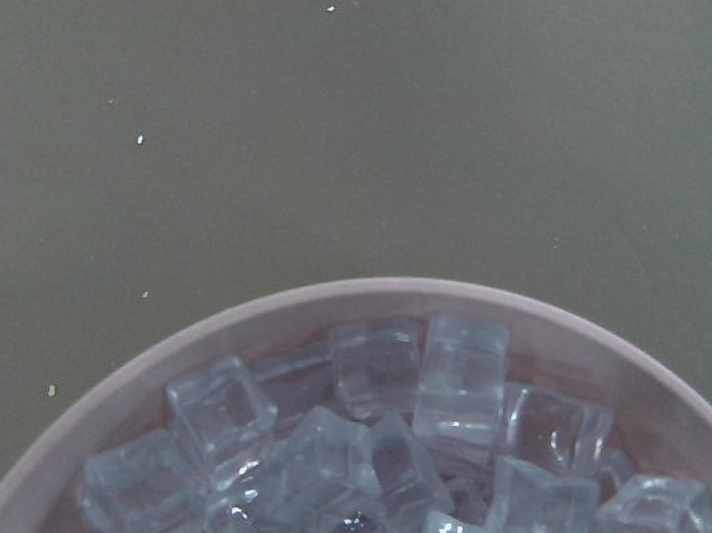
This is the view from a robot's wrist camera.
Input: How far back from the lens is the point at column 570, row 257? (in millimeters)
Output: ~247 millimeters
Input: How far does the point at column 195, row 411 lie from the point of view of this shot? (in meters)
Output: ~0.150 meters
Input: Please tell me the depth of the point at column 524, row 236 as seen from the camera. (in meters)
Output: ~0.247 meters
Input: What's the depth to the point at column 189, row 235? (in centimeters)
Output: ~23.8 centimeters
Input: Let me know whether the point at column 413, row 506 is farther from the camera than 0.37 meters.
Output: no
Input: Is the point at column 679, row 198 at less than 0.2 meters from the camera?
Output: no
